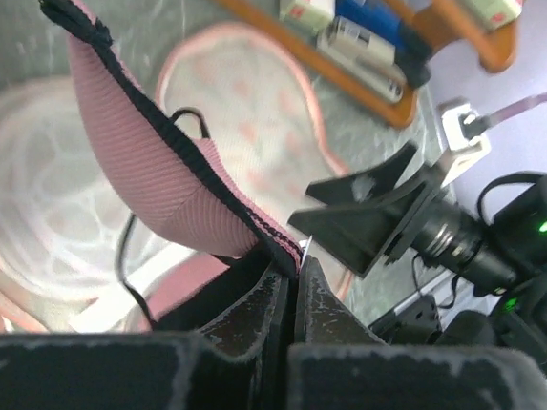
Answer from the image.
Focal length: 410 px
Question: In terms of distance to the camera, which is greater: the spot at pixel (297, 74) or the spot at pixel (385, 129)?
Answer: spot at pixel (385, 129)

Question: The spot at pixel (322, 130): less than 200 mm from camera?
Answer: No

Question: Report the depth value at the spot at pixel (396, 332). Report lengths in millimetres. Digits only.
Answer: 510

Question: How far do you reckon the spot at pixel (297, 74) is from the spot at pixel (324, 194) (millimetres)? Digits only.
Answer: 143

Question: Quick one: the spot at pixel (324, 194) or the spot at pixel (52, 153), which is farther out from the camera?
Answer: spot at pixel (324, 194)

